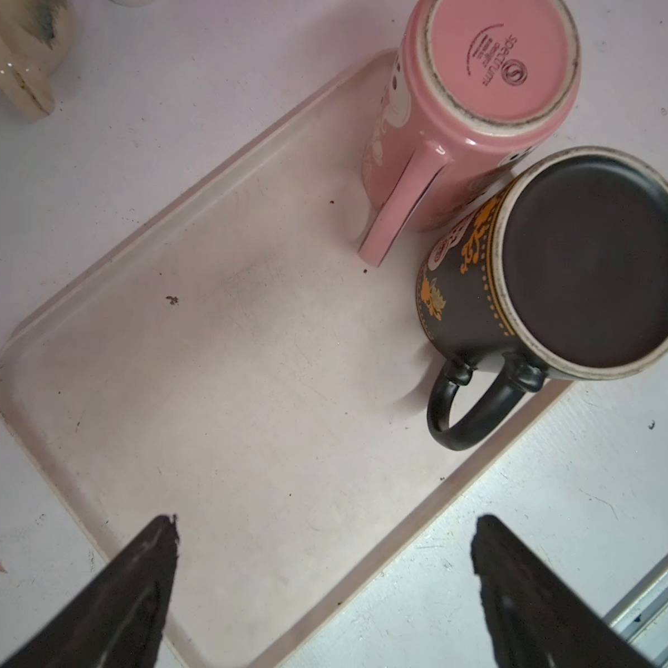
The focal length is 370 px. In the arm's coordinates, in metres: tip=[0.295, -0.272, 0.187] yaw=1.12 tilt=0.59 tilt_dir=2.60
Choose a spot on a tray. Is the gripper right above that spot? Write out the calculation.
Tray: pixel (220, 376)
Where the gripper would land: (305, 434)
Offset right in the picture ≈ -0.060 m
Offset up in the picture ≈ 0.039 m
Picture right, in the arm's axes = (cos(yaw), sin(yaw)) = (cos(1.12), sin(1.12)) = (0.436, 0.900)
Picture up, in the arm's axes = (-sin(yaw), cos(yaw)) = (-0.900, 0.436)
Move = offset right × picture right + offset up × picture up = -0.060 × (0.436, 0.900) + 0.039 × (-0.900, 0.436) = (-0.061, -0.037) m
Target = tip + move = (0.295, -0.272) + (-0.061, -0.037) = (0.234, -0.309) m
Length of the move = √((-0.061)² + (-0.037)²) = 0.071 m
Lined up (within 0.02 m)? 0.071 ≥ 0.02, so no
